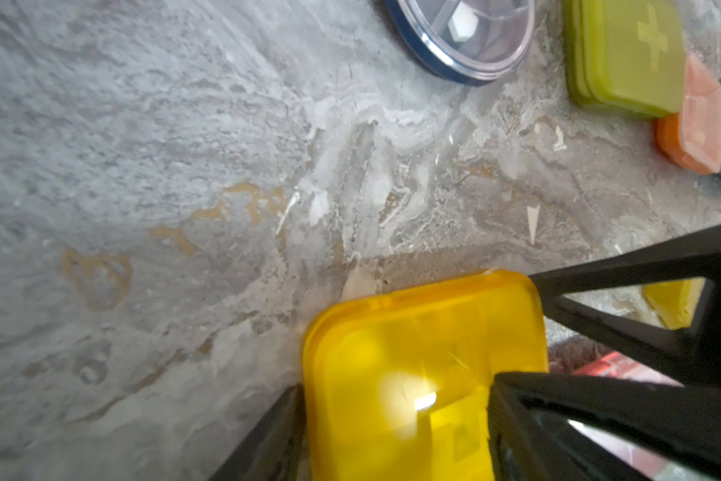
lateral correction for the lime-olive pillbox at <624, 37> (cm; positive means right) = +12
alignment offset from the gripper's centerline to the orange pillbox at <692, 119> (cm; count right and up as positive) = [+20, +6]
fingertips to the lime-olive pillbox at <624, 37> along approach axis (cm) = 12
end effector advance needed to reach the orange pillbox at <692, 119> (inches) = 6
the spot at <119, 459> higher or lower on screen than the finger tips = lower
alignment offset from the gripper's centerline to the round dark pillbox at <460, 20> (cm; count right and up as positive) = [+2, +10]
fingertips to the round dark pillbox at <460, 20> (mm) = 126
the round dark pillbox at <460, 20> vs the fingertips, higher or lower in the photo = higher
